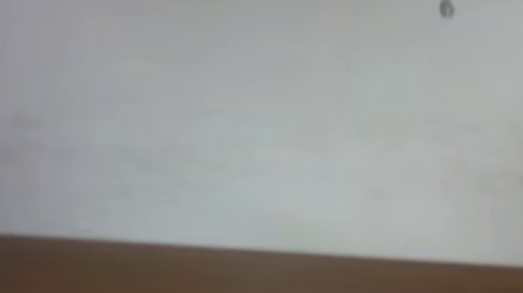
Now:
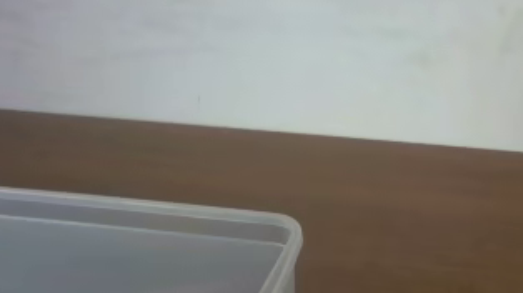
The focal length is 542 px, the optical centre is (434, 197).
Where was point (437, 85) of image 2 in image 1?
[391, 213]
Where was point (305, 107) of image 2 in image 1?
[279, 230]
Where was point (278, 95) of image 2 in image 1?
[255, 221]
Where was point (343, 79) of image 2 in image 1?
[312, 208]
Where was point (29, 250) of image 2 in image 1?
out of view
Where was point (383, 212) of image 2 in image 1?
out of view
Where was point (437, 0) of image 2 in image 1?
[389, 150]
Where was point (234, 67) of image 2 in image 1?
[216, 199]
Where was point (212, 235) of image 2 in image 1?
out of view
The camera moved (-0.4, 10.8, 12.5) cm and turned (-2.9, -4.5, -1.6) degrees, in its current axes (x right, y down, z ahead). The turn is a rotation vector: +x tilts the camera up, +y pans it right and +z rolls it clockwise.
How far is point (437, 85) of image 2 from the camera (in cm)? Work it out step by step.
In image 1: (391, 213)
Lens distortion: small
Corrected for the turn = (391, 213) rotated by (2.9, 4.5, 1.6) degrees = (434, 185)
Disparity in y = 185 − 85 = 100 px
Pixels from centre = 185 − 197 = -12 px
Depth = (focal length × move down − pixels from centre × move ahead) ÷ disparity = (542 × 10.8 − (-12) × 12.5) ÷ 100 = (5853.6 − (-150)) ÷ 100 = 6003.6 ÷ 100 = 60.0 cm
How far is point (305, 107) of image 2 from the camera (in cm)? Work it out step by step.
In image 1: (279, 230)
Lens distortion: small
Corrected for the turn = (279, 230) rotated by (2.9, 4.5, 1.6) degrees = (324, 198)
Disparity in y = 198 − 107 = 91 px
Pixels from centre = 198 − 197 = 1 px
Depth = (focal length × move down − pixels from centre × move ahead) ÷ disparity = (542 × 10.8 − 1 × 12.5) ÷ 91 = (5853.6 − 12.5) ÷ 91 = 5841.1 ÷ 91 = 64.2 cm
